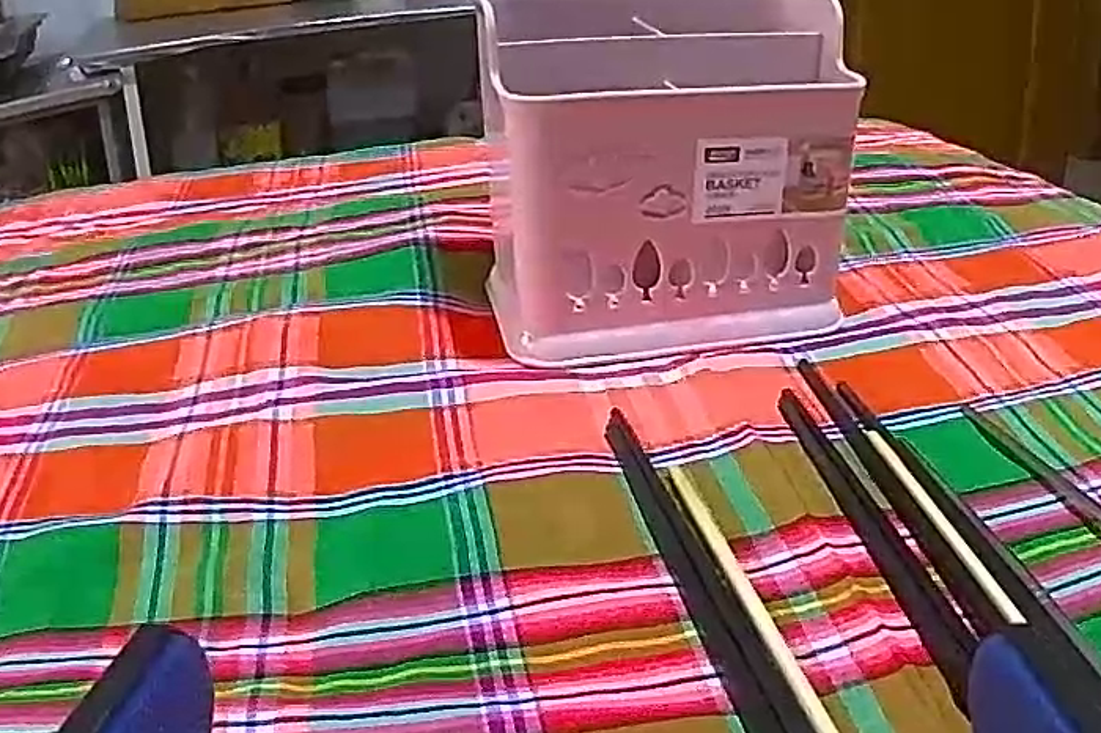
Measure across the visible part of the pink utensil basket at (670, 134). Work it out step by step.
Physical size ≈ 14.4 cm
Opposite edges: (492, 176), (850, 161)
Apparent size = √((850 - 492)² + (176 - 161)²) = 358 px
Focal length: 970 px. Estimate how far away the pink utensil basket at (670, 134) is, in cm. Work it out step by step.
Depth = focal length · physical size / apparent size = 970 · 14.4 / 358 = 39.0 cm
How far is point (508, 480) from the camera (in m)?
0.32
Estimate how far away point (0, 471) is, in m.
0.31
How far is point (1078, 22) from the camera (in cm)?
194.9
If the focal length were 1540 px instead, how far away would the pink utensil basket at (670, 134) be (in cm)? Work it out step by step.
Depth = focal length · physical size / apparent size = 1540 · 14.4 / 358 = 61.9 cm
